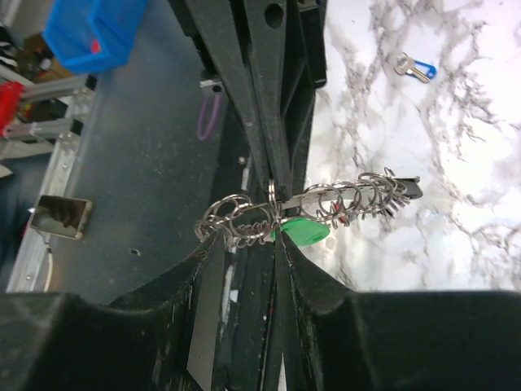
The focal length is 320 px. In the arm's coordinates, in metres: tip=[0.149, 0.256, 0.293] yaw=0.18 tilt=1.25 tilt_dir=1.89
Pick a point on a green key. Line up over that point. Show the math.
Green key: pixel (304, 231)
Where the gripper would land: (347, 284)
Offset right in the image: about 0.019 m (as if seen from straight overhead; perspective puts the point's pixel left of the landing spot)
Offset up in the image: about 0.009 m
Image right, in the arm's axes = (cos(yaw), sin(yaw)) = (cos(0.18), sin(0.18)) = (0.984, 0.179)
Image up, in the arm's axes = (-sin(yaw), cos(yaw)) = (-0.179, 0.984)
Move = offset right * image right + offset up * image up = 0.019 * (0.984, 0.179) + 0.009 * (-0.179, 0.984) = (0.017, 0.012) m
Goal = tip + move = (0.149, 0.256) + (0.017, 0.012) = (0.166, 0.268) m
Length of the move = sqrt(0.017^2 + 0.012^2) = 0.021 m
Lined up already (within 0.02 m)? 0.021 >= 0.02, so no
